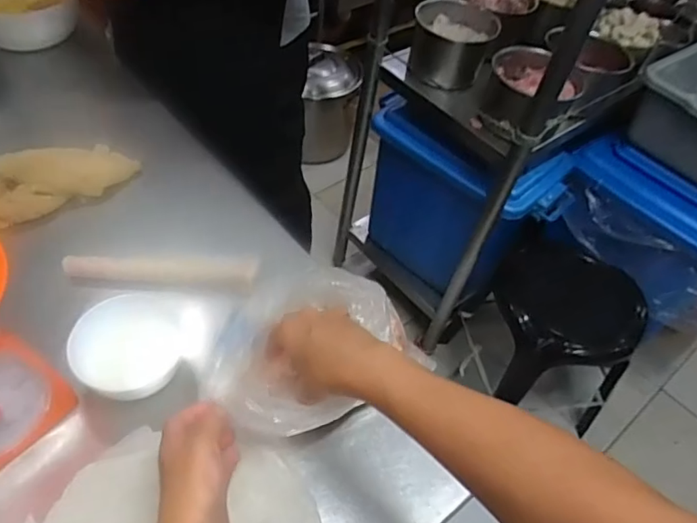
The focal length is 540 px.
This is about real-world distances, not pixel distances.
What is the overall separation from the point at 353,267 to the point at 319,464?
3.913 ft

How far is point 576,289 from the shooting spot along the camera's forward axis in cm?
126.2

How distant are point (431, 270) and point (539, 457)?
42.68 inches

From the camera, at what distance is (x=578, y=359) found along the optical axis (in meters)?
1.143

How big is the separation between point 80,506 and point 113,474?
0.113 feet

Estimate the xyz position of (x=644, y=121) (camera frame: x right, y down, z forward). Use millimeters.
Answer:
(654, -311, 1229)

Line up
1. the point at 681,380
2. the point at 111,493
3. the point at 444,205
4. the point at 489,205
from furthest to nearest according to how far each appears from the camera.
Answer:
the point at 681,380, the point at 444,205, the point at 489,205, the point at 111,493

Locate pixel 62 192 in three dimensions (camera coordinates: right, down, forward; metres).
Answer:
(-0.355, -0.086, 0.651)

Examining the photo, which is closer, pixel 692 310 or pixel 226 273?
pixel 226 273

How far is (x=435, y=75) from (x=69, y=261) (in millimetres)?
832

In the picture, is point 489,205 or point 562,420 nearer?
point 489,205

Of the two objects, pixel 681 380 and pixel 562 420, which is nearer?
pixel 562 420

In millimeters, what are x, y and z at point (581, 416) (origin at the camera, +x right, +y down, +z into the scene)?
(580, 386, 1375)

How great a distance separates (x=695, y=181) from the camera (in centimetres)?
117.9

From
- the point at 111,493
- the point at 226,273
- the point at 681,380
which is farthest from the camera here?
the point at 681,380

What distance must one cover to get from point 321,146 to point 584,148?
0.910 meters

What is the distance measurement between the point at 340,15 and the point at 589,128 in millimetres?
1224

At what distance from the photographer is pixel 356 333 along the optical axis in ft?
1.415

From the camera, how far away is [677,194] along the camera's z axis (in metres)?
1.183

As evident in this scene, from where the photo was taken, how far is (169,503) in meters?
0.350

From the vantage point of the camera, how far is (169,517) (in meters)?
0.341

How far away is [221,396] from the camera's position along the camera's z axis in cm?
46.2

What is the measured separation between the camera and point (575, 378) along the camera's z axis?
150.7 centimetres
